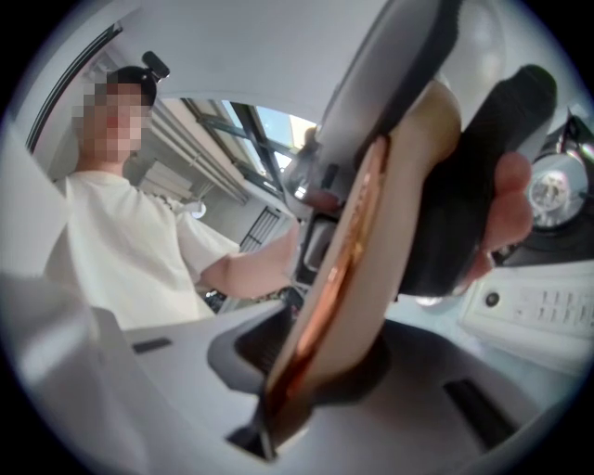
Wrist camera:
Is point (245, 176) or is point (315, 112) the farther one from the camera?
Point (245, 176), by depth.
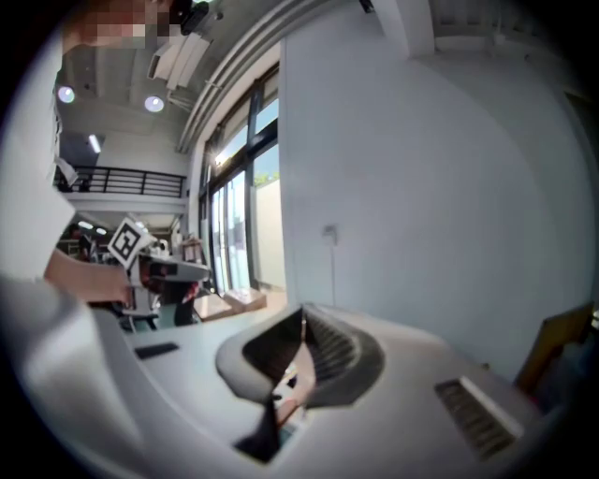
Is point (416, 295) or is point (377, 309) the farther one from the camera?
Point (377, 309), by depth.
